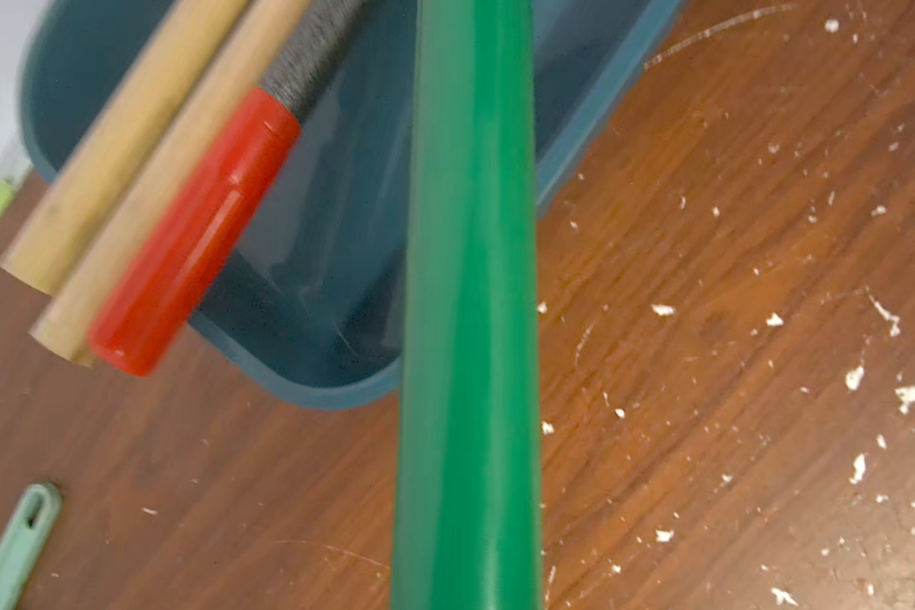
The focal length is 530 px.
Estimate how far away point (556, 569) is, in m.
0.24
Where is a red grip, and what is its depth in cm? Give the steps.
Position in the image: (165, 283)
Opposite edges: (110, 364), (285, 107)
Span in pixels = √((285 − 110)² + (364 − 107)²) = 311 px
Real span ≈ 11.1 cm
Distance = focal length × real span ÷ span in pixels = 530 × 11.1 ÷ 311 = 18.9 cm
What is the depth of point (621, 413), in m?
0.24
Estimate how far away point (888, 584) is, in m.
0.21
